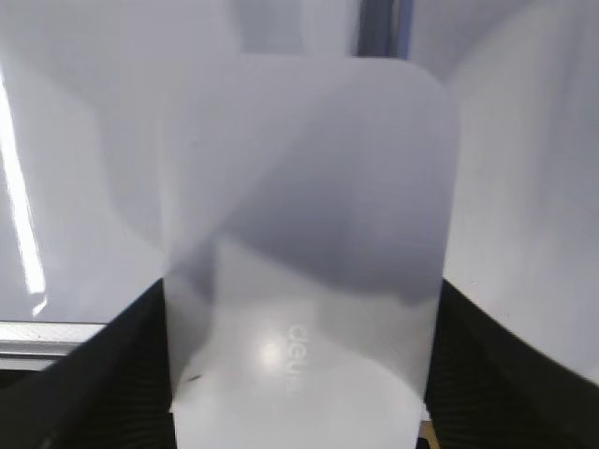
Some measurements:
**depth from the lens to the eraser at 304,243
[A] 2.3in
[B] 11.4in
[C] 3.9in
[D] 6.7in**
[C]

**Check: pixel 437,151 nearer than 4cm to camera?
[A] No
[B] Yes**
[A]

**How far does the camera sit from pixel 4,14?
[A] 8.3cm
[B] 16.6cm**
[B]

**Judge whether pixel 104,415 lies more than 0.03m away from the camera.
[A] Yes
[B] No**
[A]

